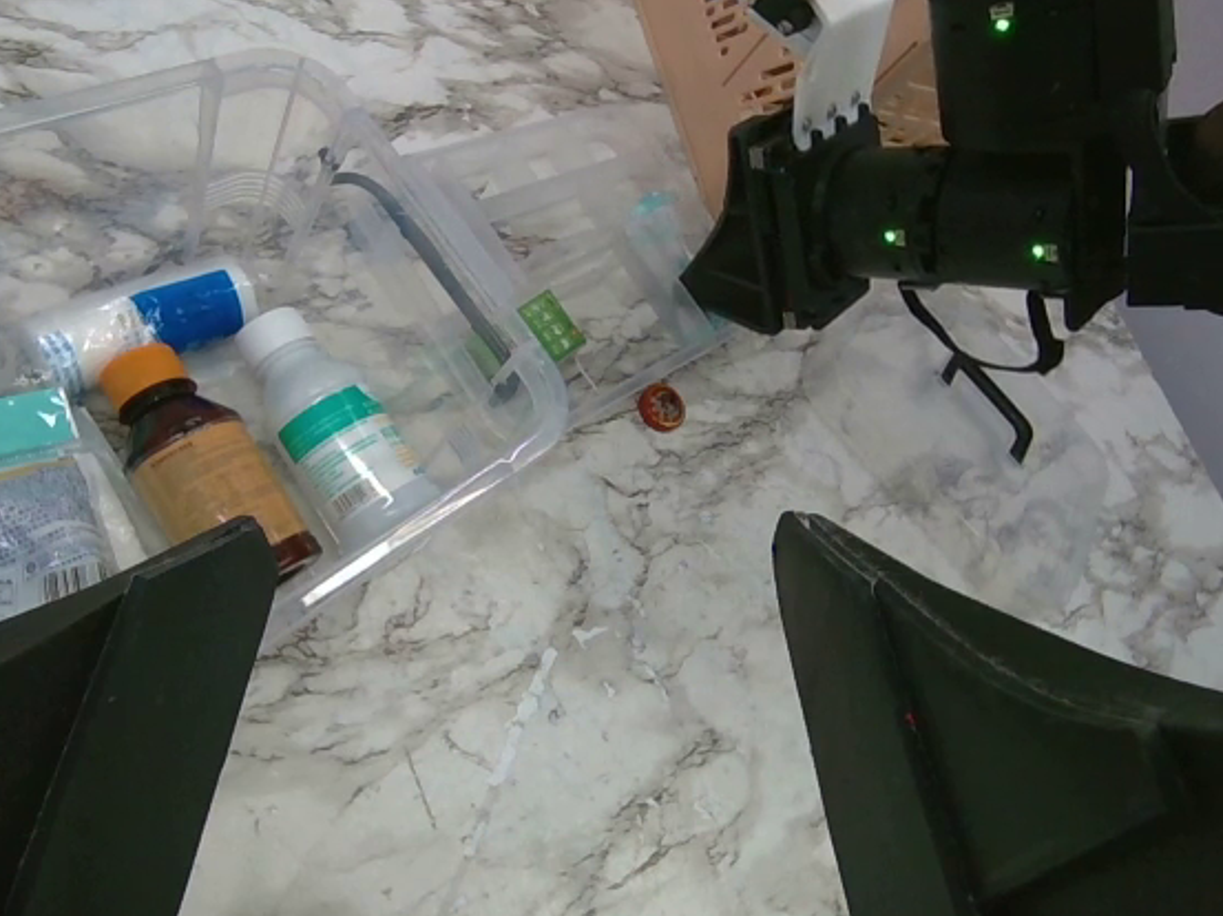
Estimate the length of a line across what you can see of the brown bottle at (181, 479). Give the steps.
True span ≈ 4.2 cm
Edges: (144, 503), (251, 436)
Apparent span = √((251 - 144)² + (503 - 436)²) = 126 px
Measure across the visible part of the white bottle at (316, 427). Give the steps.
True span ≈ 3.8 cm
Edges: (283, 450), (368, 393)
Apparent span = √((368 - 283)² + (450 - 393)²) = 102 px
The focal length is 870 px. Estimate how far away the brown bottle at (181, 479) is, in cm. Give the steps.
Distance from the camera = focal length × true span / apparent span = 870 × 4.2 / 126 = 29.0 cm
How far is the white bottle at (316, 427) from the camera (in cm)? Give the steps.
Distance from the camera = focal length × true span / apparent span = 870 × 3.8 / 102 = 32.4 cm
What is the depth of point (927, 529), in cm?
52.4
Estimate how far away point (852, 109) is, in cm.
37.8
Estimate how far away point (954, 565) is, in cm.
52.3
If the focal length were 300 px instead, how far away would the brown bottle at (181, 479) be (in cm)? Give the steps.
Distance from the camera = focal length × true span / apparent span = 300 × 4.2 / 126 = 10.0 cm
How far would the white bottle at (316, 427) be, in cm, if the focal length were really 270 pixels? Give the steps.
Distance from the camera = focal length × true span / apparent span = 270 × 3.8 / 102 = 10.1 cm
